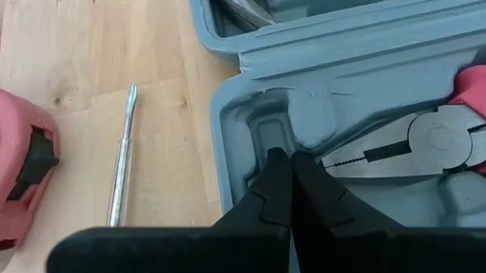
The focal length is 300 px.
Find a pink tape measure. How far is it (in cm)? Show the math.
Position in the image: (1, 172)
Edge pixels: (13, 95), (13, 254)
Apparent span = 254 - 95 = 159 px
Actual span ≈ 5.9 cm
Depth = focal length × actual span / apparent span = 300 × 5.9 / 159 = 11.1 cm
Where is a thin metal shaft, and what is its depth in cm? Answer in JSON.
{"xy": [123, 166], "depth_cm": 12.0}
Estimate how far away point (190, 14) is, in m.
0.15
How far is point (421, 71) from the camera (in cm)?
10.9
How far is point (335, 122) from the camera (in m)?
0.10
